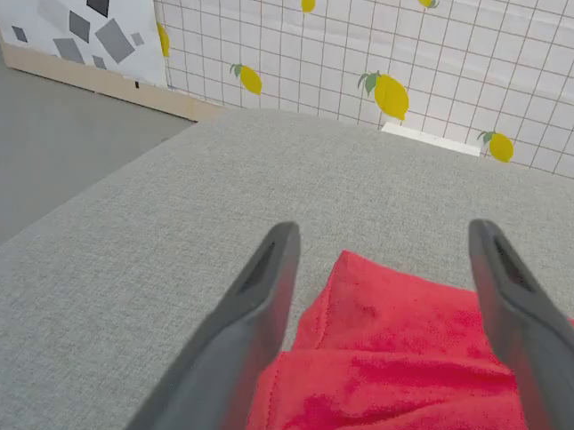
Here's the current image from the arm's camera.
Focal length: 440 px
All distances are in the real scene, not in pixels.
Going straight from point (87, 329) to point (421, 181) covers 25.4 cm.
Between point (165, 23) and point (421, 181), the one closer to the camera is point (421, 181).
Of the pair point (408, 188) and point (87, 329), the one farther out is point (408, 188).
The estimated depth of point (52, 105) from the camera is 123.6 cm.
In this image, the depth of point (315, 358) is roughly 19.0 cm.
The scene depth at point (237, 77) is 104.6 cm.
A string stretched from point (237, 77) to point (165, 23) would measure 20.2 cm.
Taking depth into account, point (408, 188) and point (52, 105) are 116.9 cm apart.
